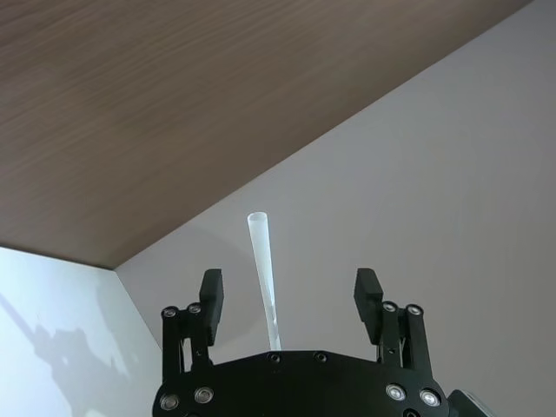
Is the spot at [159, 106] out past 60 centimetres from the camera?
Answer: no
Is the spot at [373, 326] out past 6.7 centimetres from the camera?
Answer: yes
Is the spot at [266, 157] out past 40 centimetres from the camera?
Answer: yes
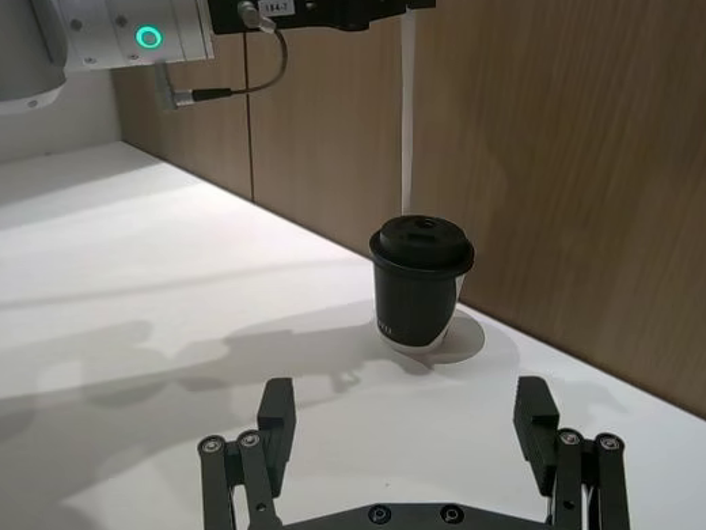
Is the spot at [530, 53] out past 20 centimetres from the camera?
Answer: yes
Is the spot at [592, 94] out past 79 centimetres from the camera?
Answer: no
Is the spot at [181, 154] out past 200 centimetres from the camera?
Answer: no
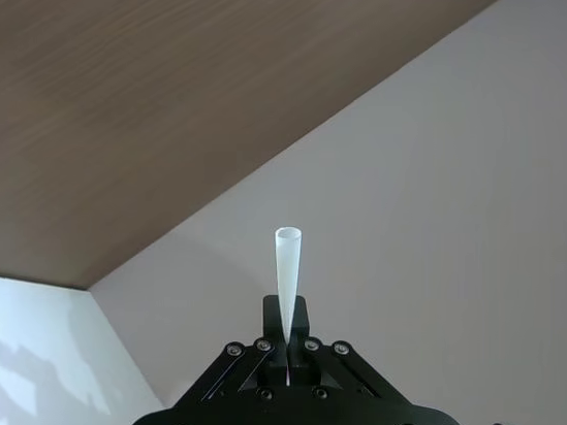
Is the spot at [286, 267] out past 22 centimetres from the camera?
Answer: no
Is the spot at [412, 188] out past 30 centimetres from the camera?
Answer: yes
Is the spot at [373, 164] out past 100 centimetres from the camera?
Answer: no
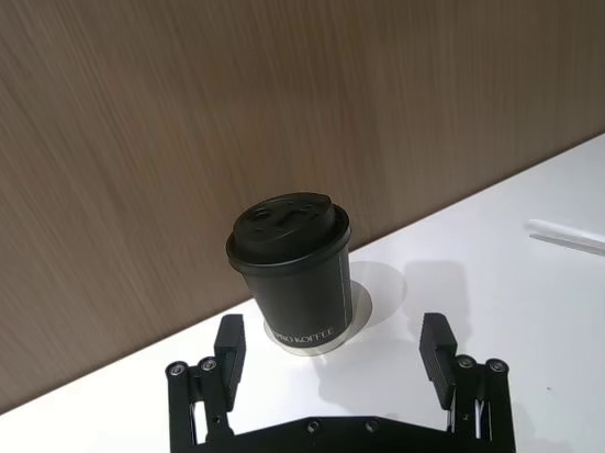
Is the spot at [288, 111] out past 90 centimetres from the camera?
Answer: no
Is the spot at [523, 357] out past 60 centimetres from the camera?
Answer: no
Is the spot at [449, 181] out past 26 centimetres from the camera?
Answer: yes
